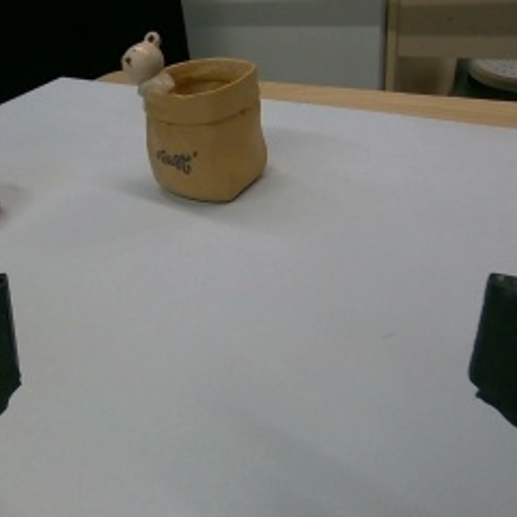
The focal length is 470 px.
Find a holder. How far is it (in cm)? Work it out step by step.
Pixel: (207, 130)
Opposite edges: (148, 123), (258, 105)
Size in the image = sqrt((258 - 148)^2 + (123 - 105)^2) = 111 px
Actual size: about 7.3 cm
Depth = focal length * actual size / size in the image = 470 * 7.3 / 111 = 30.9 cm
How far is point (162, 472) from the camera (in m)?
0.176
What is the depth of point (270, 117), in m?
0.424
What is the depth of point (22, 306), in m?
0.271
